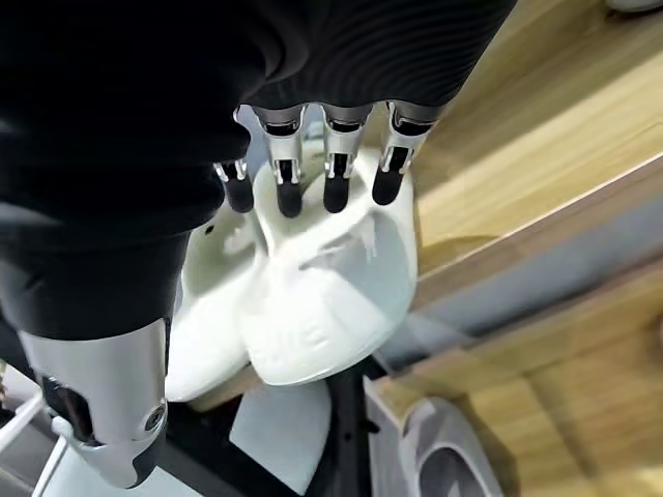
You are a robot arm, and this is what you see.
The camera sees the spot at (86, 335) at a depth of 6 cm.
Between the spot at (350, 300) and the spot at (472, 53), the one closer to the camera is the spot at (472, 53).
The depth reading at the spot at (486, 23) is 6 cm.
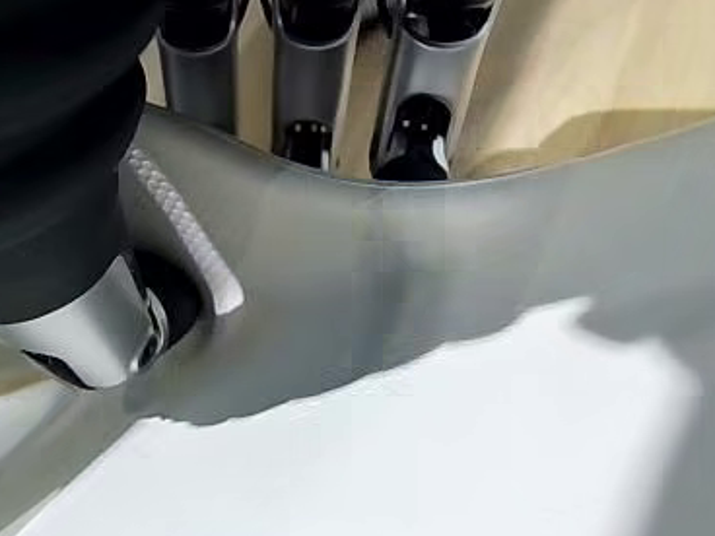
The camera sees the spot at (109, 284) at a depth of 8 cm.
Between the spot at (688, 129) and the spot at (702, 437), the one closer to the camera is the spot at (702, 437).
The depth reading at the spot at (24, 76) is 5 cm.
